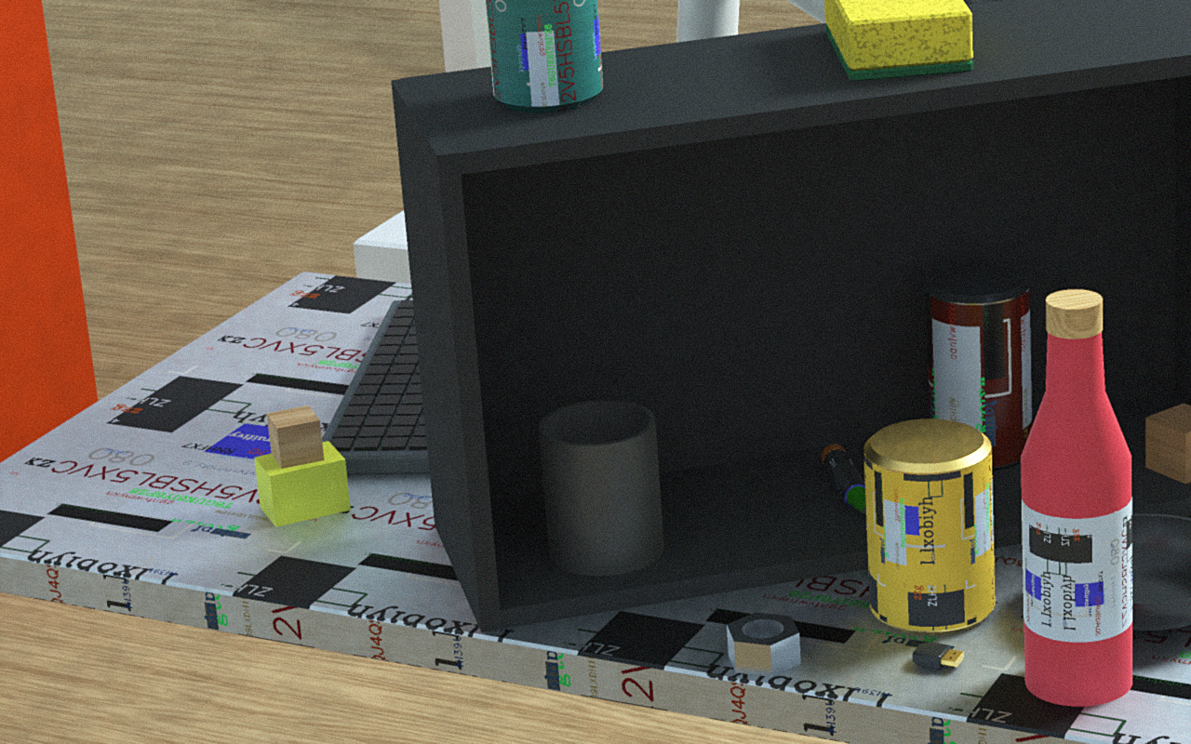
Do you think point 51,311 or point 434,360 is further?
point 51,311

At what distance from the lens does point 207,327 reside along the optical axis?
4112mm

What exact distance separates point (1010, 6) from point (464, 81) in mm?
354

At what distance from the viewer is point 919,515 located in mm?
1756

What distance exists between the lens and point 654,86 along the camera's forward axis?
1.820m

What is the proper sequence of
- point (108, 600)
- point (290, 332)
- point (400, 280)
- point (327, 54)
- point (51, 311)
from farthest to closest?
1. point (327, 54)
2. point (51, 311)
3. point (400, 280)
4. point (290, 332)
5. point (108, 600)

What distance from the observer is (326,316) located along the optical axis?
235.6 cm

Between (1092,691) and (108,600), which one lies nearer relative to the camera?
(1092,691)

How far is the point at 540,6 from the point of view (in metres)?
1.754

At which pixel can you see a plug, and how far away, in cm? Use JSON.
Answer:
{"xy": [936, 656], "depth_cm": 174.4}

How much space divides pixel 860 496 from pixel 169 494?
47.6cm

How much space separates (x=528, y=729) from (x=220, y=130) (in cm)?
216.5

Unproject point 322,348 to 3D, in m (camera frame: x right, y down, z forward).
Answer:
(-0.205, -0.018, 2.293)

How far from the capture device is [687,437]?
6.555 ft

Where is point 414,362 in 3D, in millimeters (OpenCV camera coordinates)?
(-131, -7, 2207)

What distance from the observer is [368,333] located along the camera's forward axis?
7.598ft

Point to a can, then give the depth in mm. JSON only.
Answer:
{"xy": [982, 354], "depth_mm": 1933}

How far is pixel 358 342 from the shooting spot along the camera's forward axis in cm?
229.9

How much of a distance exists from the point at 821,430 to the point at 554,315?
0.204 m
